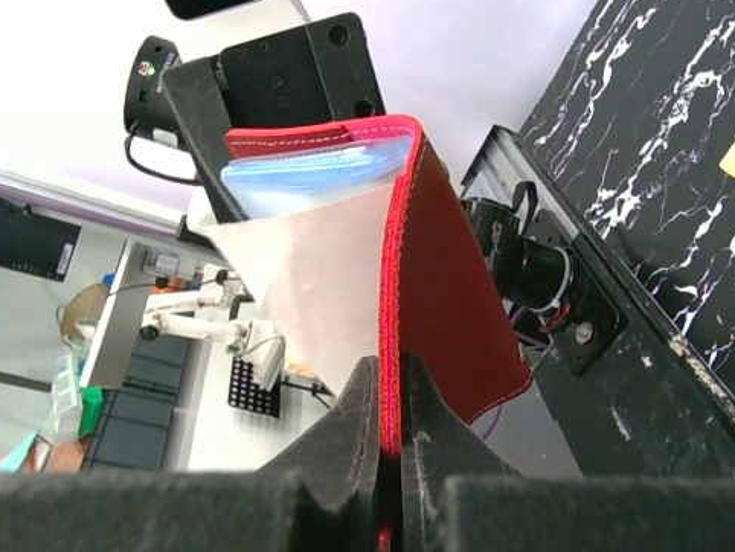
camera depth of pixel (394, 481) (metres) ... 0.086
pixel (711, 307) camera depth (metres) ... 0.397
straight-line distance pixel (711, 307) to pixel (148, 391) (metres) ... 2.738
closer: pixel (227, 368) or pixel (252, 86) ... pixel (252, 86)
